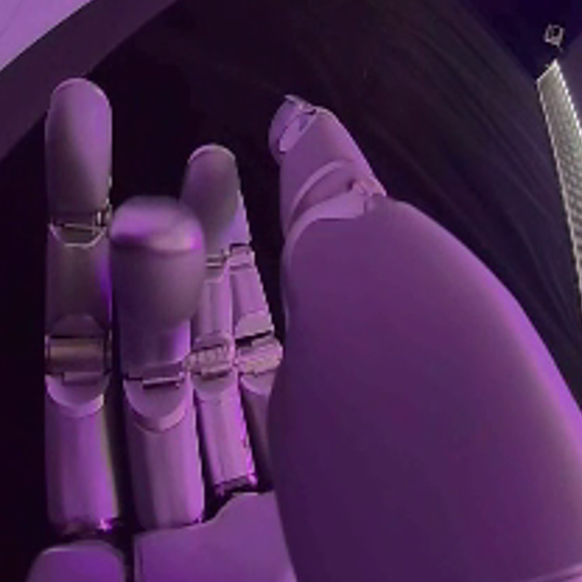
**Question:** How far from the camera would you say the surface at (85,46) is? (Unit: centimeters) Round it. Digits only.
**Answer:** 28

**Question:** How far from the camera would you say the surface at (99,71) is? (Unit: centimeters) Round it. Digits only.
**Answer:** 33

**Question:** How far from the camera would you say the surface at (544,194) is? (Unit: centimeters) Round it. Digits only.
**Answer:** 186

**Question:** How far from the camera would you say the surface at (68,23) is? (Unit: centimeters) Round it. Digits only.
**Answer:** 24

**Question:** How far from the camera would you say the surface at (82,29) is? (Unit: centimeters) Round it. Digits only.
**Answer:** 27

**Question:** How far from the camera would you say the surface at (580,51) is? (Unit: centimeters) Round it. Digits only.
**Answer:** 221

